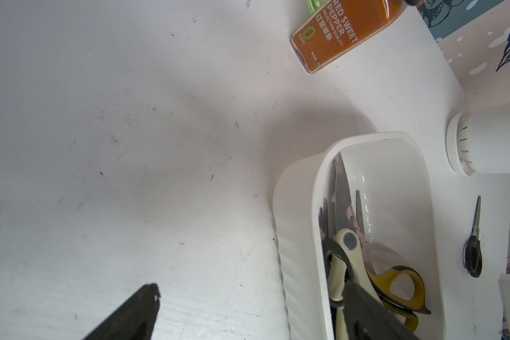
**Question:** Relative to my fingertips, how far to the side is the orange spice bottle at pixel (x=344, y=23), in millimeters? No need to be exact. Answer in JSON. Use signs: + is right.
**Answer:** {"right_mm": 76}

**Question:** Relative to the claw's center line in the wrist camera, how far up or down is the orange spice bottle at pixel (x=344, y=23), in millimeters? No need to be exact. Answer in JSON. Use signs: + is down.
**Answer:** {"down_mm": -118}

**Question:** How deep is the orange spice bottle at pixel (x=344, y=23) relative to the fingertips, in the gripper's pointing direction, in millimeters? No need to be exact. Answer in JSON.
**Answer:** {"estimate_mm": 138}

